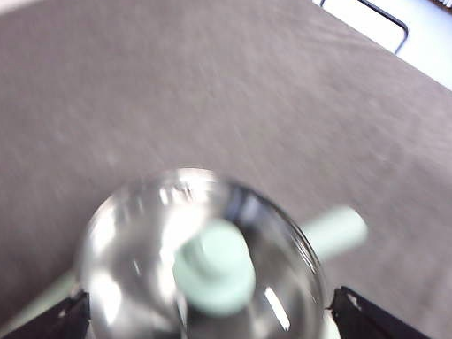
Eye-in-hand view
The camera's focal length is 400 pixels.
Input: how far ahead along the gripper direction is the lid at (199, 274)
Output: Around 91 mm forward.
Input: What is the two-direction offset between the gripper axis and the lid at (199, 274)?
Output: The gripper should go 8 mm left and 44 mm down.
